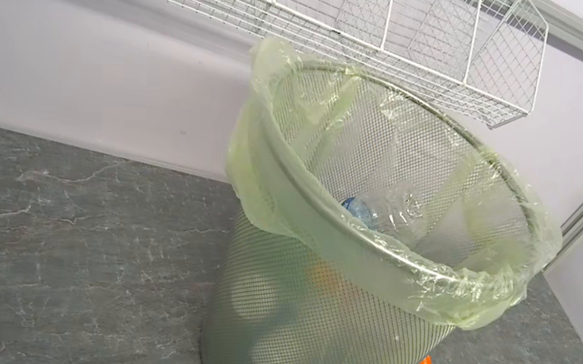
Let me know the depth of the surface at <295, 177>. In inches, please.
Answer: 11.7 in
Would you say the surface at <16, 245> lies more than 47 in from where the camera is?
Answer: No
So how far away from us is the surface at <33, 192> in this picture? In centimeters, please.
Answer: 58.7 cm
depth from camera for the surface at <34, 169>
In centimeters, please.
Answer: 61.5 cm
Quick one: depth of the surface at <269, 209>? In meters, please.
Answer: 0.330 m
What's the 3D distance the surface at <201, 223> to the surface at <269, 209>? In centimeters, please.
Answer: 33.7 cm
